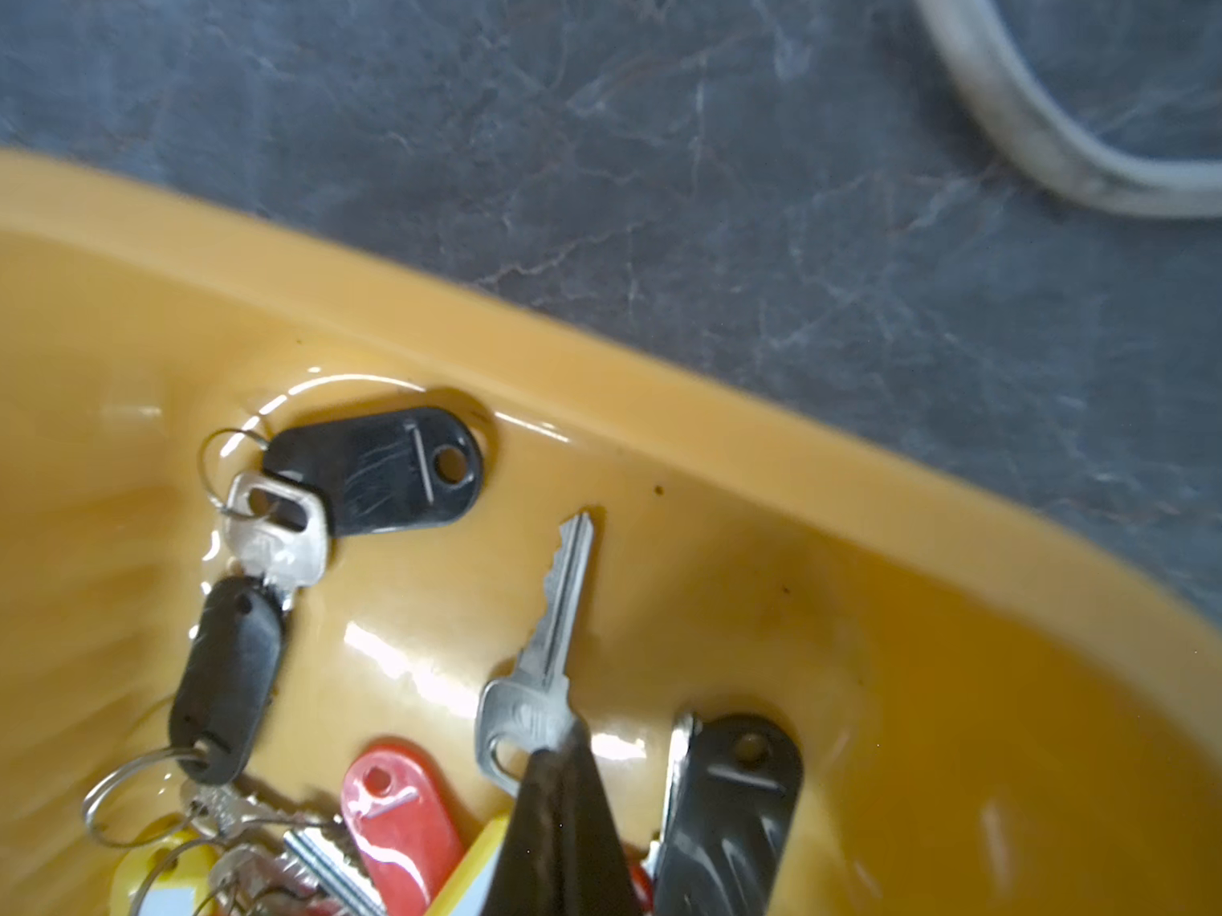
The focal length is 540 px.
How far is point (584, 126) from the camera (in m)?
0.10
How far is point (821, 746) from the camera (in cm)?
10.2
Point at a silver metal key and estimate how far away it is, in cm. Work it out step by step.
Pixel: (283, 557)
Opposite edges: (230, 487), (324, 573)
Size in pixels = √((324 - 230)² + (573 - 487)²) = 127 px
Physical size ≈ 2.6 cm
Depth = focal length × physical size / size in pixels = 540 × 2.6 / 127 = 11.1 cm
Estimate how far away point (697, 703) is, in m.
0.11
